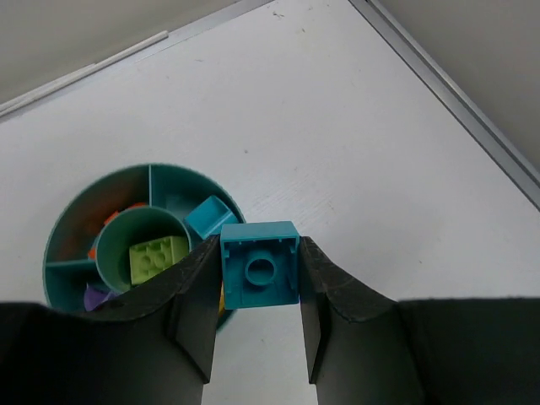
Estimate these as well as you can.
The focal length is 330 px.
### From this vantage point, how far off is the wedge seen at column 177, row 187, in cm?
That's 29.7 cm.

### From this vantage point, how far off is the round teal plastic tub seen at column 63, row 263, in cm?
That's 23.6 cm.

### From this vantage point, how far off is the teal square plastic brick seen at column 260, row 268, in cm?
That's 13.7 cm.

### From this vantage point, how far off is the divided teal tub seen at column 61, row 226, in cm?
That's 24.3 cm.

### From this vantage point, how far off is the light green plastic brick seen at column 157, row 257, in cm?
That's 26.1 cm.

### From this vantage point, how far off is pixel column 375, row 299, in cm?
That's 7.7 cm.

